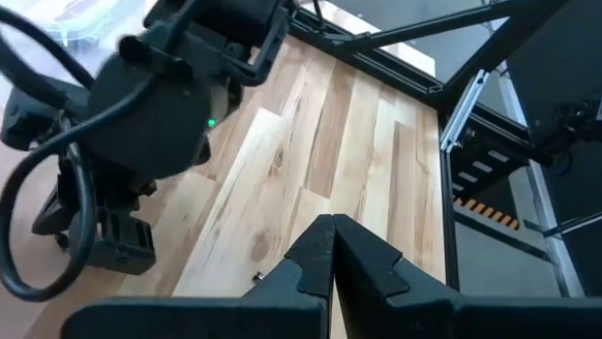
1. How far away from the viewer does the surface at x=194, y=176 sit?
38.9 cm.
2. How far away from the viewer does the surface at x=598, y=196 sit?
199.9 cm.
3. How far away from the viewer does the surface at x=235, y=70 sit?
21.2 cm.
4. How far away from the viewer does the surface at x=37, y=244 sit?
29.5 cm.
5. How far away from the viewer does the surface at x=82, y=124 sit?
17.1 cm.
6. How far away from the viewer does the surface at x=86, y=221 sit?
19.7 cm.
